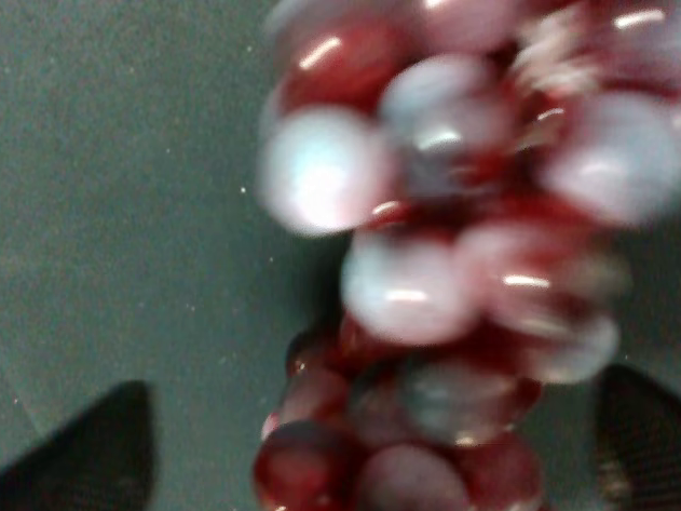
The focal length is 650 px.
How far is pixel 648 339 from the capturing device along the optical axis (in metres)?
0.172

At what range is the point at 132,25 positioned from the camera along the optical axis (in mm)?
143

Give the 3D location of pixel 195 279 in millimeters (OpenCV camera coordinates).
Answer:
(-38, 6, 172)

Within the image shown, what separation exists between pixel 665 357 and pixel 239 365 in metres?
0.115

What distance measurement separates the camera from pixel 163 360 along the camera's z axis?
0.185 metres

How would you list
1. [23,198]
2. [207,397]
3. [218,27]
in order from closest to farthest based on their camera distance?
[218,27] → [23,198] → [207,397]

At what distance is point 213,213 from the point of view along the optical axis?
0.163 meters

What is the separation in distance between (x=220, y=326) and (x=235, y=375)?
1.7 centimetres

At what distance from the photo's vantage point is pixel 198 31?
5.63 inches

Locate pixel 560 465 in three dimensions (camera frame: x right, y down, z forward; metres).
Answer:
(0.065, 0.062, 0.194)

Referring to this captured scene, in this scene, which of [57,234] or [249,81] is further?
[57,234]

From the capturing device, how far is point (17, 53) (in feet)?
0.484

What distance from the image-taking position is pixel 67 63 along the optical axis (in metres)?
0.148

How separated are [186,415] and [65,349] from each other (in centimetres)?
3.9

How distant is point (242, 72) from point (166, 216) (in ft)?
0.136

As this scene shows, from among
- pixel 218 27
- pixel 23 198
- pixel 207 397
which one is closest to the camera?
pixel 218 27

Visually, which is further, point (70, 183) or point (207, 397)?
point (207, 397)

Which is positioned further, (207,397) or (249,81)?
(207,397)

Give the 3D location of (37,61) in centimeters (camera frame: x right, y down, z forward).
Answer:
(-6.7, -4.3, 14.8)

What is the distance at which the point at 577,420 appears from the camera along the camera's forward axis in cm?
18.6

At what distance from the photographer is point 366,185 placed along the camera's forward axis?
4.06 inches

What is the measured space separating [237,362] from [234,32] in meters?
0.088
